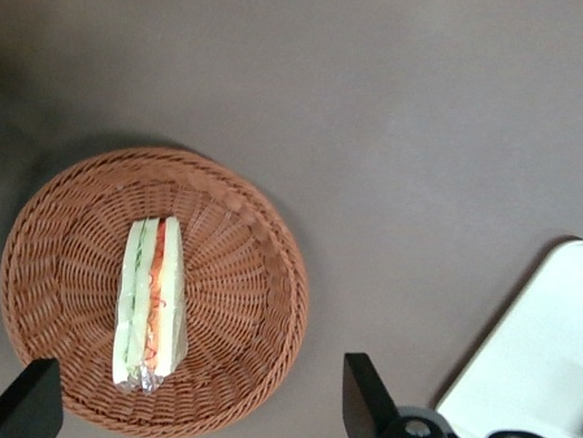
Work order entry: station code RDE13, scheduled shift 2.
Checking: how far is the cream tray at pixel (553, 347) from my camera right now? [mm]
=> 561
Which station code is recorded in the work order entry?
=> The recorded station code is RDE13.
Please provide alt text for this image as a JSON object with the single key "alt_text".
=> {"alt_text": "A wrapped sandwich in a round woven basket on a grey surface, viewed from above"}
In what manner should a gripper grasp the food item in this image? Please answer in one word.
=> Gently
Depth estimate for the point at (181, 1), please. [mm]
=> 463
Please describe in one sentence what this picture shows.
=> The picture shows a wrapped sandwich lying in a round reddish-brown woven basket on a grey surface, with part of a white object at the right and black gripper parts along the lower edge.
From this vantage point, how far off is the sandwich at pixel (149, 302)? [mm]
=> 439
